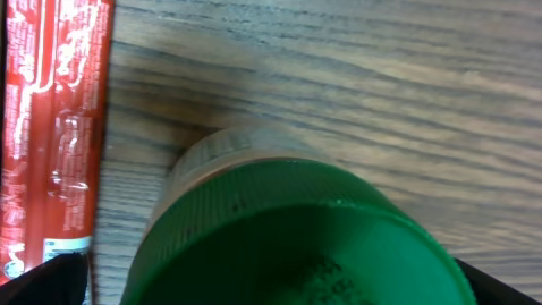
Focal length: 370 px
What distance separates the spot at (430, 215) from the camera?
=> approximately 6.2 in
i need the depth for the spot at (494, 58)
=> approximately 5.8 in
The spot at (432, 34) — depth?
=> approximately 5.6 in
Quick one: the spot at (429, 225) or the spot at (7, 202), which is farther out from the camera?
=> the spot at (429, 225)
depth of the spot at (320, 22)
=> approximately 5.3 in
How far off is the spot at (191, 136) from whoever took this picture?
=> approximately 5.3 in
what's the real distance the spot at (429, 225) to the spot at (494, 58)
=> approximately 2.9 in
